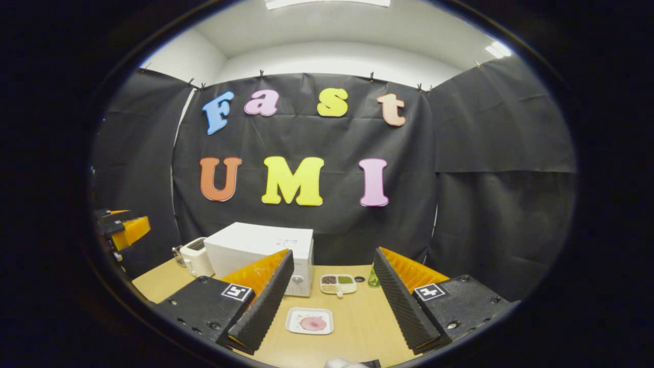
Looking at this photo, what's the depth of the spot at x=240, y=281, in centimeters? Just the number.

7.8

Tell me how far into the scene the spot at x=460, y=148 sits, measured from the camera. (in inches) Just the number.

28.2

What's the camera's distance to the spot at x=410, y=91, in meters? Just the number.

0.950

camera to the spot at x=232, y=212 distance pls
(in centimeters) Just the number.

87.4

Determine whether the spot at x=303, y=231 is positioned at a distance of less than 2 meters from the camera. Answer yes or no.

Yes

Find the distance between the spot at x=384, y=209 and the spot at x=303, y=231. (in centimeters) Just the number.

51.0

